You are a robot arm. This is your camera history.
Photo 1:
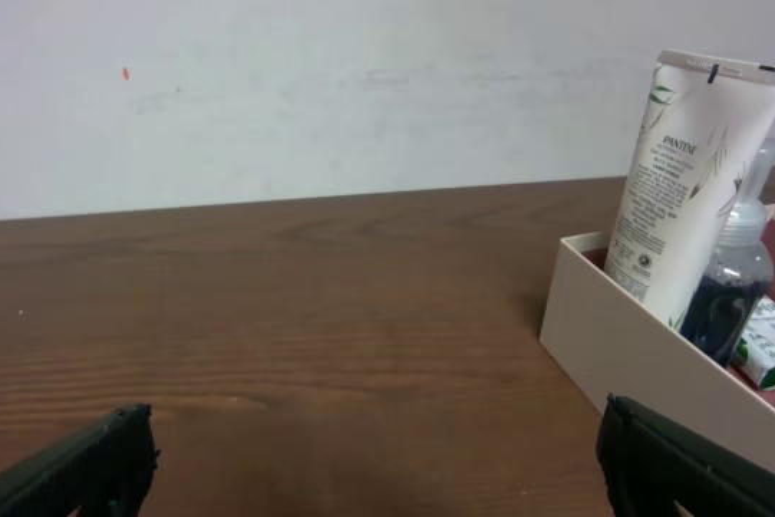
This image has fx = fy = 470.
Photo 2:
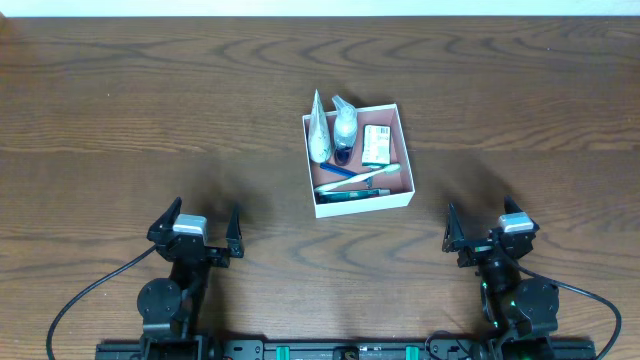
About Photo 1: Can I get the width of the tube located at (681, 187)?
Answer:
0.055 m
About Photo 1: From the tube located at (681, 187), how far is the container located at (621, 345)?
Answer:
0.094 m
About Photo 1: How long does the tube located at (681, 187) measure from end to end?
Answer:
0.126 m
